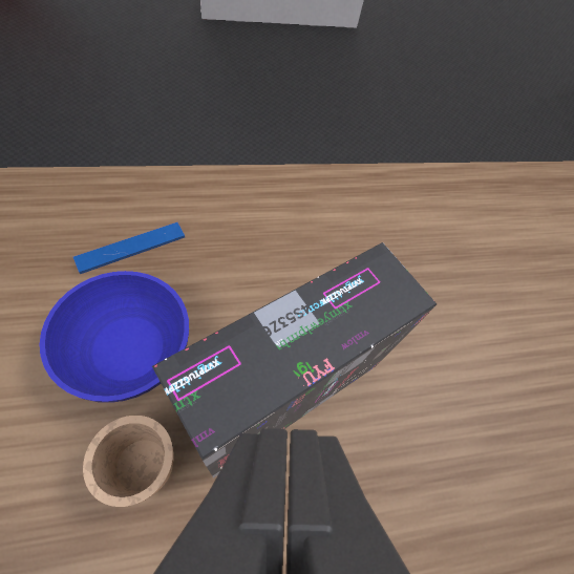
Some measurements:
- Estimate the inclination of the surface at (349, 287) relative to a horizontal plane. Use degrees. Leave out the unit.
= 0
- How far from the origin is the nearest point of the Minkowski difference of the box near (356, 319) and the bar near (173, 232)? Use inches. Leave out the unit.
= 5
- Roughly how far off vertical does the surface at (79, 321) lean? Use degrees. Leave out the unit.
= 33
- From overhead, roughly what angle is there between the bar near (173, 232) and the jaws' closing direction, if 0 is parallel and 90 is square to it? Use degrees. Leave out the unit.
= 31
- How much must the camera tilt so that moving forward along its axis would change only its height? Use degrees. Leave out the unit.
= 30
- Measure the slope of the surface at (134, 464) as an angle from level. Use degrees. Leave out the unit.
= 0
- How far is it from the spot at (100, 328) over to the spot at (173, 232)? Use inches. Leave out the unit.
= 4
